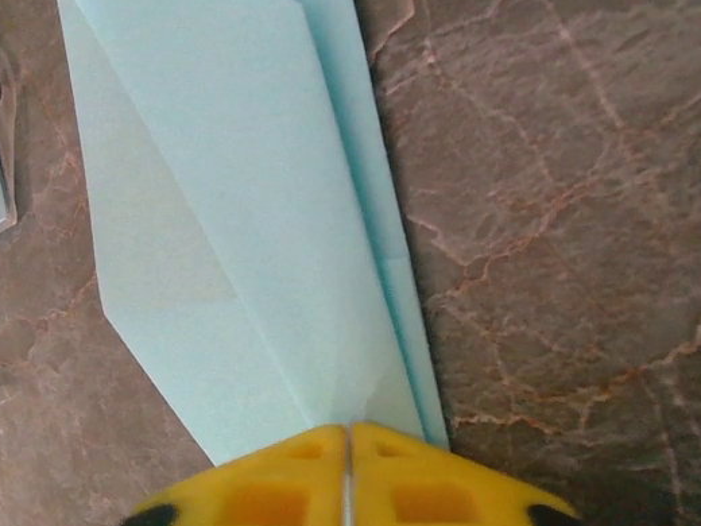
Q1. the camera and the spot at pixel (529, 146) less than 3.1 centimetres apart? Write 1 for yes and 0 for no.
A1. 0

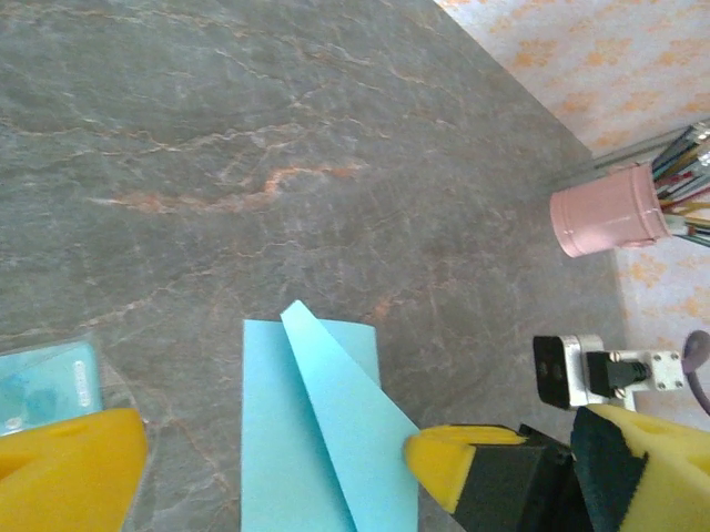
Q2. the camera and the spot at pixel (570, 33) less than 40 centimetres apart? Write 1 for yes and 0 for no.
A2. 0

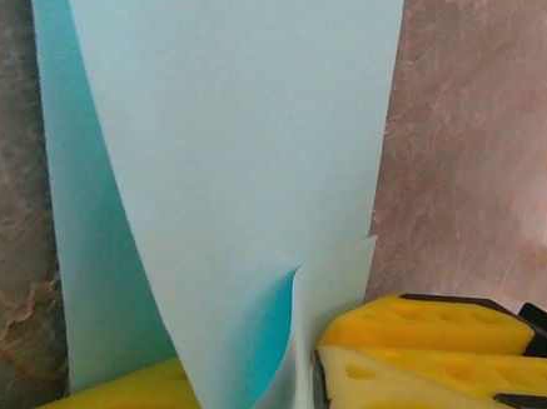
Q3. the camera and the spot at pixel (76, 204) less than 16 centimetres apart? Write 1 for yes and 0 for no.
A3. 1

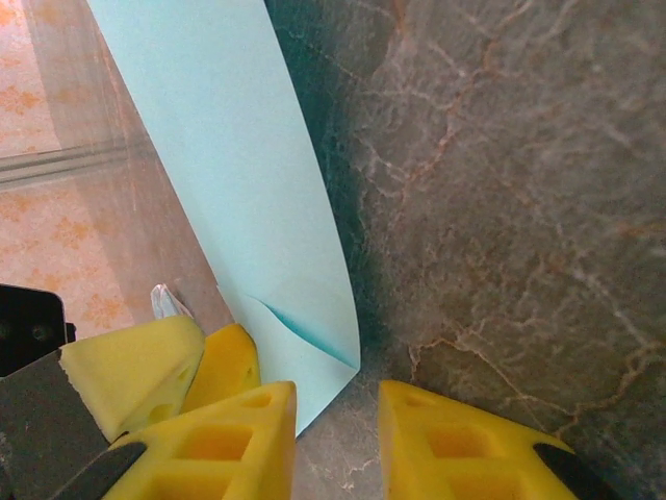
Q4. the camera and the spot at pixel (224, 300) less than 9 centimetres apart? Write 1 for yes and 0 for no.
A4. 0

